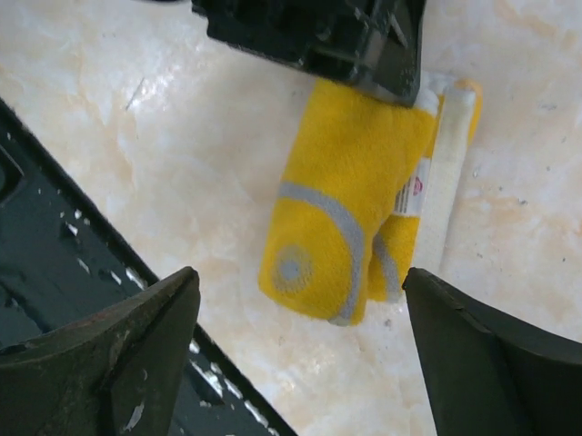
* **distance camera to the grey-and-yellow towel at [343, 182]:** 167 millimetres
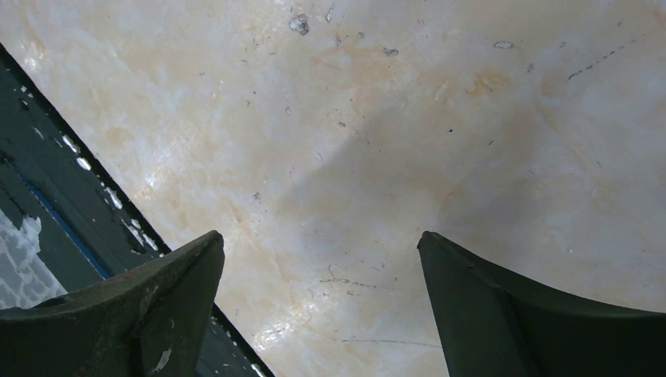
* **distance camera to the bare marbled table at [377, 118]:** 152 millimetres
